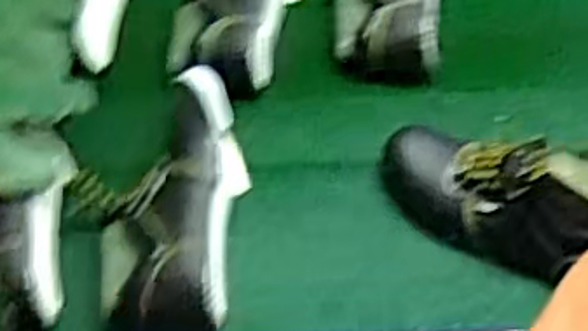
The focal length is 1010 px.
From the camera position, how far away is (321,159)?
3.729 ft

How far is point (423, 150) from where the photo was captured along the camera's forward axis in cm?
106.4

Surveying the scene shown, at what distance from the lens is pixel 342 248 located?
1060 millimetres

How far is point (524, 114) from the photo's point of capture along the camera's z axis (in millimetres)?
1203

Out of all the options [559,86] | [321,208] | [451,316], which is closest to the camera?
[451,316]

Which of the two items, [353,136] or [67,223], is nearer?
[67,223]

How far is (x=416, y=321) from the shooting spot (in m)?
1.003

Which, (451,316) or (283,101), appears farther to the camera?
(283,101)

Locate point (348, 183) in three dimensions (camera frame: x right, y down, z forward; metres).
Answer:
(0.060, 0.020, 1.114)

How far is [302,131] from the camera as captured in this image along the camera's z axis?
115.8 centimetres

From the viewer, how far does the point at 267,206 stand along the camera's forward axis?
3.601 feet

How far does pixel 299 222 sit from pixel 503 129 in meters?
0.291

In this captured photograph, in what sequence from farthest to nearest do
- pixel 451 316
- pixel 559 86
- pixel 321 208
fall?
pixel 559 86 → pixel 321 208 → pixel 451 316

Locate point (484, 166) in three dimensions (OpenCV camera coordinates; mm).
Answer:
(191, 1, 1017)

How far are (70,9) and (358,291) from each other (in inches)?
17.85

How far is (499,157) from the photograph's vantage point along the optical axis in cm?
101.3

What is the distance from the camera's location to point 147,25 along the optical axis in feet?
4.064

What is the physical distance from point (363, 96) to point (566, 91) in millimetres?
249

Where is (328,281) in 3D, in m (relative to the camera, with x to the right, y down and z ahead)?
(0.036, 0.118, 1.034)

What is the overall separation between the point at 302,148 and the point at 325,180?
5.0 cm

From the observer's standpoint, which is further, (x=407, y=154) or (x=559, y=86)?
(x=559, y=86)

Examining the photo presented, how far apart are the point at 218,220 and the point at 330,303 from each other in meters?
0.145

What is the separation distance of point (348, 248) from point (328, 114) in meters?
0.184
